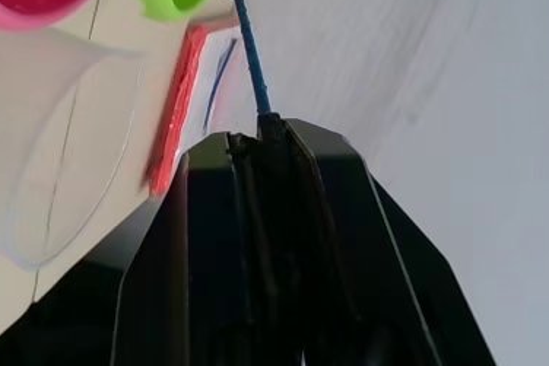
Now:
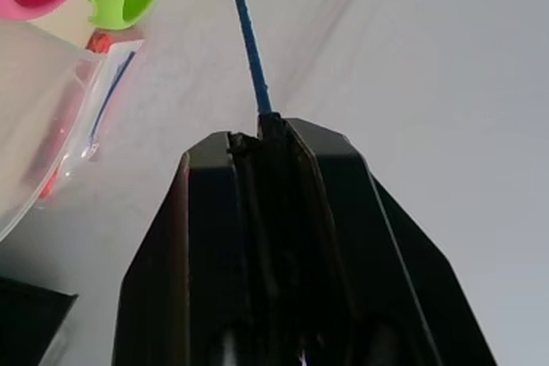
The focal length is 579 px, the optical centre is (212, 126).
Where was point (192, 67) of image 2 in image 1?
[296, 47]
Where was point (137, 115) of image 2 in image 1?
[247, 103]
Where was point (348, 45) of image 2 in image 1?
out of view
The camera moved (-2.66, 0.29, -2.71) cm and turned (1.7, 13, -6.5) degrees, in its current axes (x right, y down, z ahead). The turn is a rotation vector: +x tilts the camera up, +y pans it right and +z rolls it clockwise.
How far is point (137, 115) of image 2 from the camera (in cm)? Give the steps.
Match in image 1: (247, 103)
Lens distortion: small
Corrected for the turn = (247, 103) rotated by (-1.7, -13, 6.5) degrees = (116, 117)
Parallax in x = 116 - 137 = -21 px
Pixels from centre = 116 - 212 = -96 px
Depth = (focal length · move right - pixels from centre · move ahead) / parallax = (579 · (-2.66) - (-96) · (-2.71)) / (-21) = (-1540.14 - 260.16) / (-21) = -1800.3 / (-21) = 85.7 cm
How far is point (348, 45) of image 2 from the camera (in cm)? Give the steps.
Match in image 1: out of view, so can't triangulate
Depth by eye ≈ 81.2 cm
